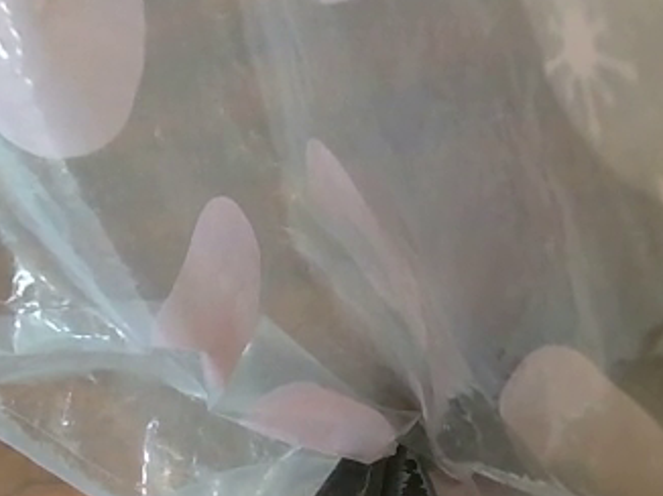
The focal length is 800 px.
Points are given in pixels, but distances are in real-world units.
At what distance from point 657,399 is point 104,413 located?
117 mm

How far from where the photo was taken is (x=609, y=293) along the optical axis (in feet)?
0.38

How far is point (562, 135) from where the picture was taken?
113mm

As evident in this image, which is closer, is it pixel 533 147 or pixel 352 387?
pixel 533 147

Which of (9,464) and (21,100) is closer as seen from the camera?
(21,100)

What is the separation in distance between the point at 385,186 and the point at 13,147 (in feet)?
0.22

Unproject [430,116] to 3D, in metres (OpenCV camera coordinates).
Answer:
(0.015, -0.020, 0.121)

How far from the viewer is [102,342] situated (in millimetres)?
161

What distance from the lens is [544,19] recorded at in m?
0.11

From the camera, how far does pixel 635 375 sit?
0.12 m

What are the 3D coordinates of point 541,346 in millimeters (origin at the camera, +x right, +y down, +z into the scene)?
(34, 16, 124)

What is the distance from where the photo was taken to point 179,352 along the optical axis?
15.5 cm

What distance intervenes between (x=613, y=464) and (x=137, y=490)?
111mm

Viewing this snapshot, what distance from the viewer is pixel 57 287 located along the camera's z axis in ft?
0.53

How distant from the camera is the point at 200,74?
0.13m

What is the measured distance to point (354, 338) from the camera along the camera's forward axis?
13.8 cm

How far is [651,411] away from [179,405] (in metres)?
0.09

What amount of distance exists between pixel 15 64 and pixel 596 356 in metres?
0.10

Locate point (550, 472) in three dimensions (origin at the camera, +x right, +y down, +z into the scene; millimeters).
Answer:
(37, 38, 129)

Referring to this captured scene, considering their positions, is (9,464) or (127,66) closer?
(127,66)

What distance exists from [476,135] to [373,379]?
4.6 centimetres

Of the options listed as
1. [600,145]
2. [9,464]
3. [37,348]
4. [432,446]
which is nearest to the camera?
[600,145]

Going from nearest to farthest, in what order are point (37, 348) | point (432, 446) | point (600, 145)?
1. point (600, 145)
2. point (432, 446)
3. point (37, 348)
